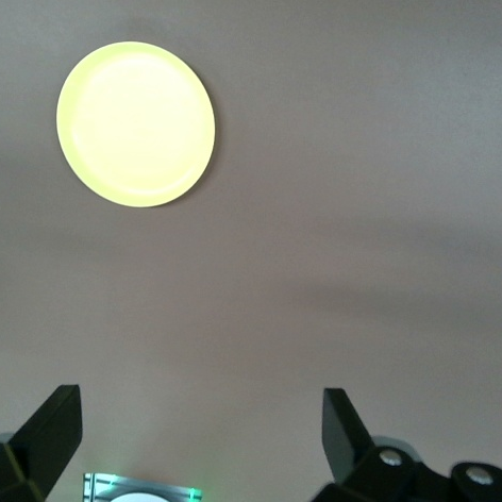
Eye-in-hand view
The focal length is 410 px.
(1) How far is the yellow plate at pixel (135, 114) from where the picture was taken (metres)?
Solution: around 0.483 meters
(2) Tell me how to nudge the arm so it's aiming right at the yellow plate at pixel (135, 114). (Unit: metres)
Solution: left: 0.101 meters and up: 0.179 meters
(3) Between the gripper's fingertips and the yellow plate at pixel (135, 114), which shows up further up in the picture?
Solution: the yellow plate at pixel (135, 114)
